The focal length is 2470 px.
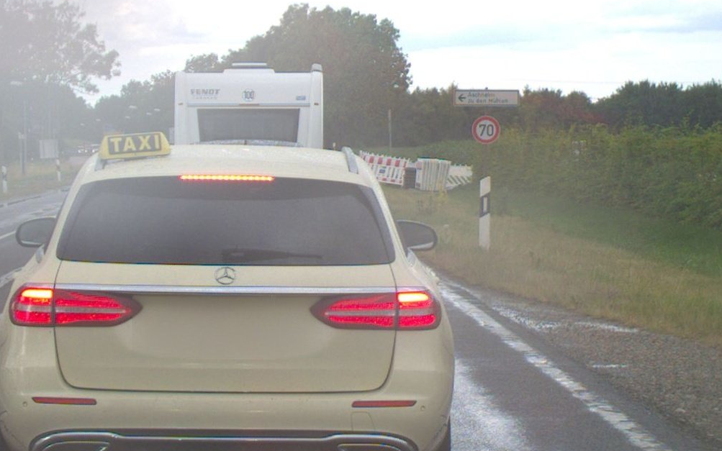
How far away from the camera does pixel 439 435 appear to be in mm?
9081

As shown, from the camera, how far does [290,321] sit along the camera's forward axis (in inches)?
355

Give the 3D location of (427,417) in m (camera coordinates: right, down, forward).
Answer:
(0.24, 0.70, 9.07)

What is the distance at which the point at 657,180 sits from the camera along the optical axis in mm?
49012

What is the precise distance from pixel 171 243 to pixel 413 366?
99 cm

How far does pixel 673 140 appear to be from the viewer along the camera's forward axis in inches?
1849

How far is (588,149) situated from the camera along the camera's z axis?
6045 centimetres

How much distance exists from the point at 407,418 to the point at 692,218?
115 ft

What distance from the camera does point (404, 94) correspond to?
174 feet

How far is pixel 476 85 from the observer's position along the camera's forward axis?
52.9 m

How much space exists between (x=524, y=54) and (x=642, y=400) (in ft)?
127

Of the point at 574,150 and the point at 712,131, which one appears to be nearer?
the point at 712,131

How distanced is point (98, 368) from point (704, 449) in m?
4.21

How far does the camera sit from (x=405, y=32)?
53.2 meters

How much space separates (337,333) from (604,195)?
151ft

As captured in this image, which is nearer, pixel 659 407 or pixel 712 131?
pixel 659 407

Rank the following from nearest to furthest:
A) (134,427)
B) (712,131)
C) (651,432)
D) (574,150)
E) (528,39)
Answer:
1. (134,427)
2. (651,432)
3. (712,131)
4. (528,39)
5. (574,150)

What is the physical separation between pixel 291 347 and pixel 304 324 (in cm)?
10

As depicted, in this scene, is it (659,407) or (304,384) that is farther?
(659,407)

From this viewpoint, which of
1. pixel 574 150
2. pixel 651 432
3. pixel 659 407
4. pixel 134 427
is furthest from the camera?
pixel 574 150

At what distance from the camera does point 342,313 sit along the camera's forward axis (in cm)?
910

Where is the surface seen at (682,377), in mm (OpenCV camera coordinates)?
(2109, 989, 16314)

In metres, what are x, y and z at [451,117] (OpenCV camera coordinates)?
(1.95, -2.30, 53.14)
